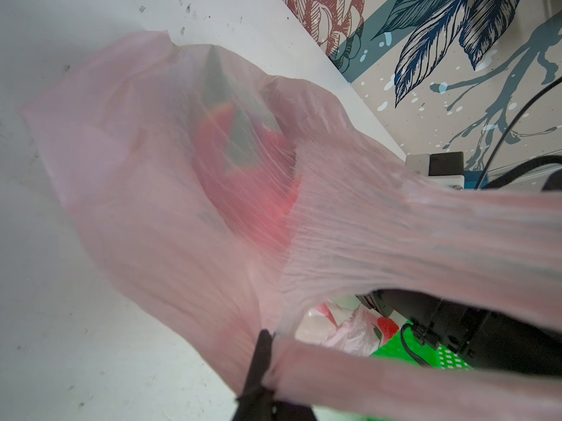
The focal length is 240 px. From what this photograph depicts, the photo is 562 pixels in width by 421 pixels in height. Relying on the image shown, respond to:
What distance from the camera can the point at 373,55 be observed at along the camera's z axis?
53.0cm

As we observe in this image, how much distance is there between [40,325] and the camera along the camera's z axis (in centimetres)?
12.9

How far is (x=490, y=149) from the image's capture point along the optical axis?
0.732m

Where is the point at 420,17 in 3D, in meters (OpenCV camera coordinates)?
(0.271, -0.354, 0.468)

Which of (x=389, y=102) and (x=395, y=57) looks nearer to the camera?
(x=395, y=57)

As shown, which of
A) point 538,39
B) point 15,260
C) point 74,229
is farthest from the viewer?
point 538,39

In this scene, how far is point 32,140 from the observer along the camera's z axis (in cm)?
14.3

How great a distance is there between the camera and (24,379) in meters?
0.121

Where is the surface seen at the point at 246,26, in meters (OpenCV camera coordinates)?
(-0.051, -0.251, 0.338)

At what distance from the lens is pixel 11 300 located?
12.3cm

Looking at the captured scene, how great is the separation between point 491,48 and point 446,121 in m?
0.180

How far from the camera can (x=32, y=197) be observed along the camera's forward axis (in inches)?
5.44

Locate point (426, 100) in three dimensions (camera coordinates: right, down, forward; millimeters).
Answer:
(369, -264, 616)

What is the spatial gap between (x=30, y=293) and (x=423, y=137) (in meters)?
0.847

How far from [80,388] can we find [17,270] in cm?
7.3

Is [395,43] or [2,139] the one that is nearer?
[2,139]

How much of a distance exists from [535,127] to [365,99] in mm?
461

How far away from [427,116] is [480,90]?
0.113m

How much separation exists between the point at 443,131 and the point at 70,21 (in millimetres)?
813

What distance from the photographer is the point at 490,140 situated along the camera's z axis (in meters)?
0.702

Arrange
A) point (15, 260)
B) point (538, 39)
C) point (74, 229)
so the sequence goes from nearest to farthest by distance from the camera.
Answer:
point (15, 260), point (74, 229), point (538, 39)

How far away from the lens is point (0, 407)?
0.114 metres

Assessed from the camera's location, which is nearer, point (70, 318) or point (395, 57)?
point (70, 318)
